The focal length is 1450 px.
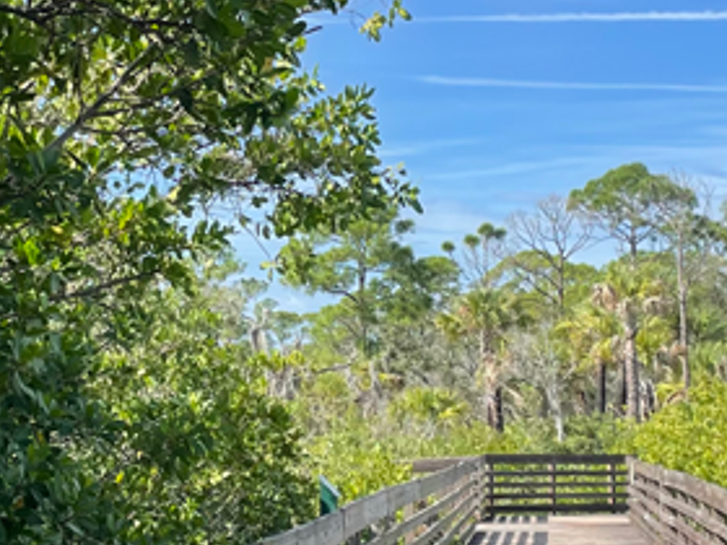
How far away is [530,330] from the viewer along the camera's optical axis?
200 ft

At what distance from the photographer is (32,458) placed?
4587 millimetres

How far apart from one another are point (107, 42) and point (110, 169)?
2.09ft

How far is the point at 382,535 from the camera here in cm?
1027

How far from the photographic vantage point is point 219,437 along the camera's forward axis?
299 inches

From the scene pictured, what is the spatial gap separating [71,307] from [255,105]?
6.19 feet

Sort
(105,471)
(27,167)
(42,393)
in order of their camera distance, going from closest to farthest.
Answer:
(27,167), (42,393), (105,471)

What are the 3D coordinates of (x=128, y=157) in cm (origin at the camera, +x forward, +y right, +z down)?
(580, -94, -47)

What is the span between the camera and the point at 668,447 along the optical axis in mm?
21176

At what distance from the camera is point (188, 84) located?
4.78m

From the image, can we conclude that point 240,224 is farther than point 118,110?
Yes

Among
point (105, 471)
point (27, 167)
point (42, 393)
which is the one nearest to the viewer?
point (27, 167)

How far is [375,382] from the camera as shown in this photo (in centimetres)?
5513

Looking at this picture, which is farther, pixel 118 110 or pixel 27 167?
pixel 118 110

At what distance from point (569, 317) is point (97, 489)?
200 feet

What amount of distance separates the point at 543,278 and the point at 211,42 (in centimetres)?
6724

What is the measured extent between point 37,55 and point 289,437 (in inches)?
219

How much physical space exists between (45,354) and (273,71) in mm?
1396

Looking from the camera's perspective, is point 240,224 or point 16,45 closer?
point 16,45

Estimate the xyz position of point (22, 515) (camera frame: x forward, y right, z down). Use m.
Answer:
(4.51, -1.08, 0.78)

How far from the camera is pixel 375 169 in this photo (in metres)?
7.04

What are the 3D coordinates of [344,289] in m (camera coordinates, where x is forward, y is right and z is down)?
(58.90, -0.86, 0.68)

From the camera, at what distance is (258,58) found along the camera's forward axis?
4526 millimetres
